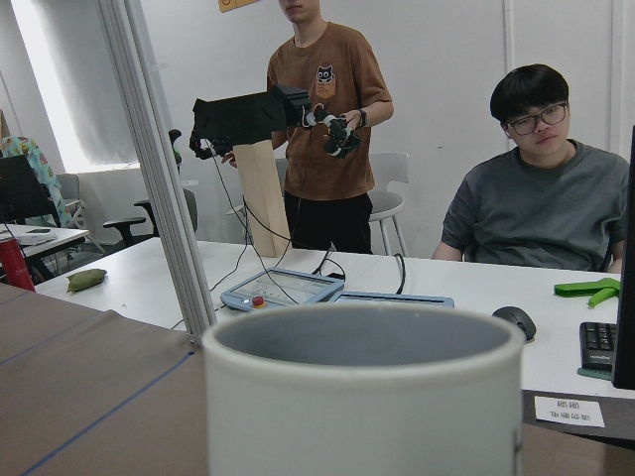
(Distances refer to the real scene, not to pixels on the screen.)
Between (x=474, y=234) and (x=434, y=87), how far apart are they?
120.7cm

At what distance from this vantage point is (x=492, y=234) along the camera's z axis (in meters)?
1.372

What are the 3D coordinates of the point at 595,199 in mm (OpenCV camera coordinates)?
(760, -101, 1256)

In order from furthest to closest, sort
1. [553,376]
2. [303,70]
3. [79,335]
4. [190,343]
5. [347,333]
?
[303,70]
[79,335]
[190,343]
[553,376]
[347,333]

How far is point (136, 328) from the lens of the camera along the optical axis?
100.1 cm

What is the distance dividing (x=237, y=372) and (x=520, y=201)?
1384 millimetres

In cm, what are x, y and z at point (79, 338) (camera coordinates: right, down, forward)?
(-52.1, 22.3, 100.1)

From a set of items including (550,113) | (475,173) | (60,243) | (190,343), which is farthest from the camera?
(60,243)

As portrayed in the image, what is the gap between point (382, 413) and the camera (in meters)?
0.078

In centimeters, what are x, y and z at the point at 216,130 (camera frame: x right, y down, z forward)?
(-34.1, -35.5, 153.5)

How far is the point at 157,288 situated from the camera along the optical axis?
149.7 cm

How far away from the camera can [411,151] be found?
8.435ft

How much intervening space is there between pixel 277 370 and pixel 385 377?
19 millimetres

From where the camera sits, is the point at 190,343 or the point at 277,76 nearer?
the point at 190,343

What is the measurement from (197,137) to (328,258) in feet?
2.062

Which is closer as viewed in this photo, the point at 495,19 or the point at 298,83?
the point at 298,83

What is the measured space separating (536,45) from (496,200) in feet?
3.670

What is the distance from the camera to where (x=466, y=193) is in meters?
1.445

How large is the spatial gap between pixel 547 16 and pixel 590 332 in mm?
1691

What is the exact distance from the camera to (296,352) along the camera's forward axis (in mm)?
143

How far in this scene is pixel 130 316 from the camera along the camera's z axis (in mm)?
1317

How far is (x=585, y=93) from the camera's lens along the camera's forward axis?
6.644 feet

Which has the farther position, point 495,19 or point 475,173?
point 495,19
